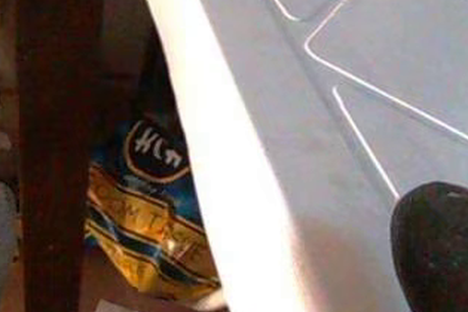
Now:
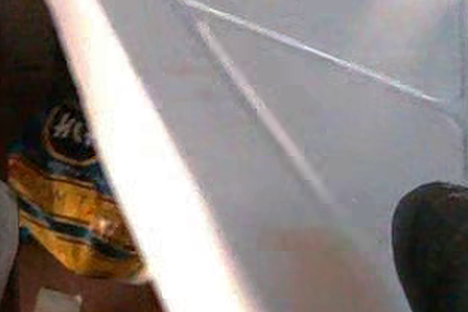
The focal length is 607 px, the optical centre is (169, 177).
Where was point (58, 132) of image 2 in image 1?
[139, 147]
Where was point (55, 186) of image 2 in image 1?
[129, 200]
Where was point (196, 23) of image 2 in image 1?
[327, 86]
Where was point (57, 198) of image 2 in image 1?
[129, 213]
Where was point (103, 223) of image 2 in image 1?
[172, 245]
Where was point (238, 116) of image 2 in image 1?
[373, 210]
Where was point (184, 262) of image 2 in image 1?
out of view
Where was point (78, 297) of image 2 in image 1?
out of view
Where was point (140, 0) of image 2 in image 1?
[266, 54]
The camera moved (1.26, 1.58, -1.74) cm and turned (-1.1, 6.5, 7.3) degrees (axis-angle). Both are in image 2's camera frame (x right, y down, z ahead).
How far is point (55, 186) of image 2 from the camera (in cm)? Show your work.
Same point in image 1: (129, 200)
Lens distortion: small
With the camera's turn undone = (129, 200) rotated by (1.1, -6.5, -7.3) degrees = (62, 198)
Disparity in y = 198 − 186 = 12 px
Pixels from centre = 198 − 177 = 21 px
Depth = (focal length × move down − pixels from centre × move ahead) ÷ disparity = (607 × 1.58 − 21 × (-1.74)) ÷ 12 = (959.06 − (-36.54)) ÷ 12 = 995.6 ÷ 12 = 83.0 cm
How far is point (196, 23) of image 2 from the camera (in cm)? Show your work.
Same point in image 1: (327, 86)
Lens distortion: small
With the camera's turn undone = (327, 86) rotated by (1.1, -6.5, -7.3) degrees = (243, 61)
Disparity in x = 243 − 196 = 47 px
Pixels from centre = 243 − 169 = 74 px
Depth = (focal length × move right − pixels from centre × move ahead) ÷ disparity = (607 × 1.26 − 74 × (-1.74)) ÷ 47 = (764.82 − (-128.76)) ÷ 47 = 893.58 ÷ 47 = 19.0 cm
